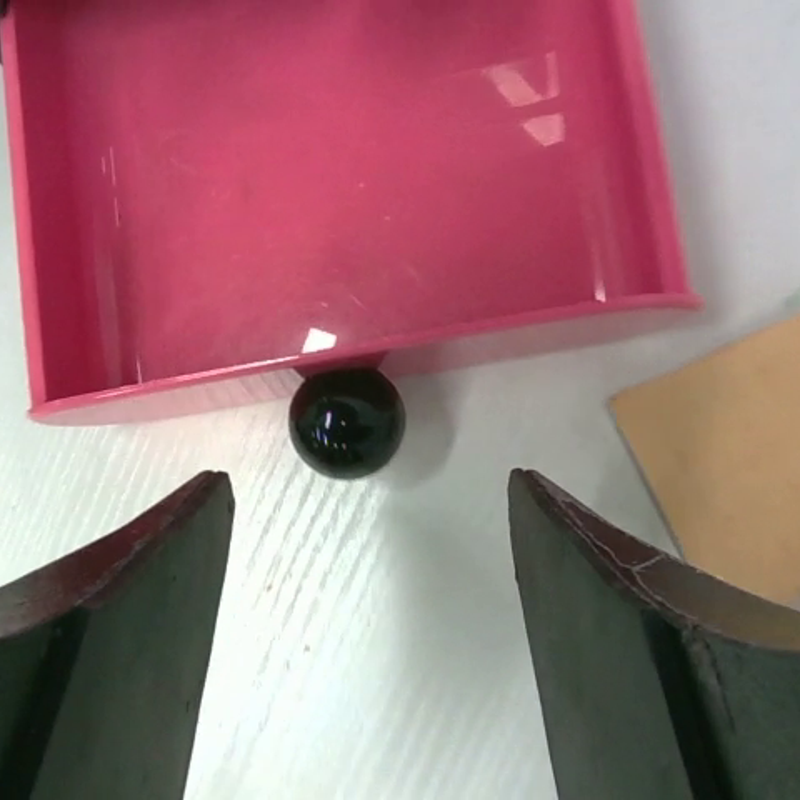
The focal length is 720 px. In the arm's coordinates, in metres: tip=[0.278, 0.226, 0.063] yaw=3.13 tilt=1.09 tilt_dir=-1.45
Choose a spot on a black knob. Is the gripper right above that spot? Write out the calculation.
Black knob: pixel (344, 409)
Spot straight below the gripper: (417, 497)
Gap right in the image ~ -0.011 m
Gap up in the image ~ 0.020 m
Image right, in the arm's axes = (cos(yaw), sin(yaw)) = (cos(3.13), sin(3.13)) = (-1.000, 0.012)
Image up, in the arm's axes = (-sin(yaw), cos(yaw)) = (-0.012, -1.000)
Move = gap right * image right + gap up * image up = -0.011 * (-1.000, 0.012) + 0.020 * (-0.012, -1.000) = (0.011, -0.020) m
New position = tip + move = (0.278, 0.226) + (0.011, -0.020) = (0.289, 0.206) m
Distance to move = sqrt(0.011**2 + (-0.020)**2) = 0.023 m
Lined up (within 0.02 m)? 0.023 >= 0.02, so no
